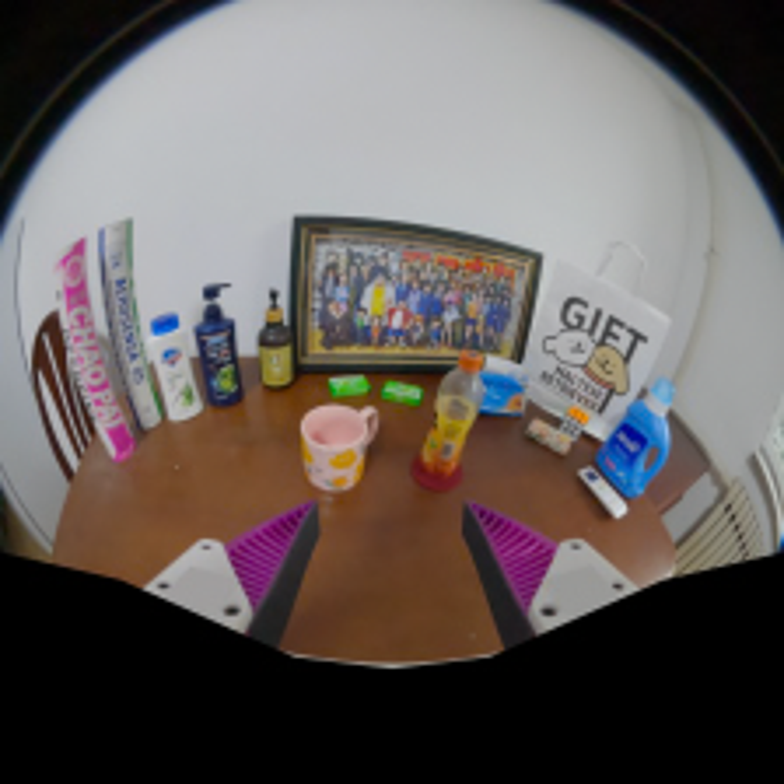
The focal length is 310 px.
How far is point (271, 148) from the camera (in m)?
0.46
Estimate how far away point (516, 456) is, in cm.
55.3
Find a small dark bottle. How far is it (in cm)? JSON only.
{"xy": [274, 355], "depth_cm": 56.7}
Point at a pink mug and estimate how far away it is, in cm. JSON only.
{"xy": [330, 470], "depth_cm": 40.8}
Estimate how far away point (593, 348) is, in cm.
57.7
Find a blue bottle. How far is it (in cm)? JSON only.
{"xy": [621, 460], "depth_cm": 48.5}
